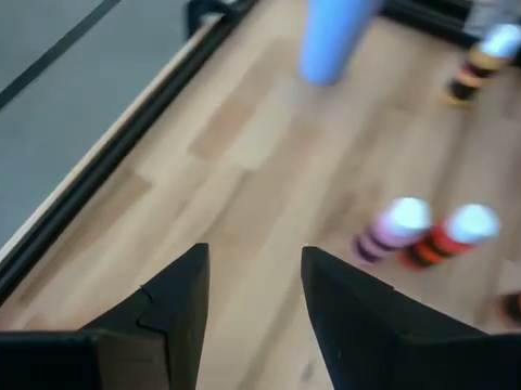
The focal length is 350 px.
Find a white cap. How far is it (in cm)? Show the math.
Pixel: (473, 221)
Edges: (465, 205), (478, 241)
Size in pixels = √((478 − 465)² + (241 − 205)²) = 38 px
Physical size ≈ 3.0 cm
Distance from the camera = focal length × physical size ÷ size in pixels = 350 × 3.0 ÷ 38 = 27.6 cm
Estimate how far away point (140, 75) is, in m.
1.56
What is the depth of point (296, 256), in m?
0.35
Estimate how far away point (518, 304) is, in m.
0.31
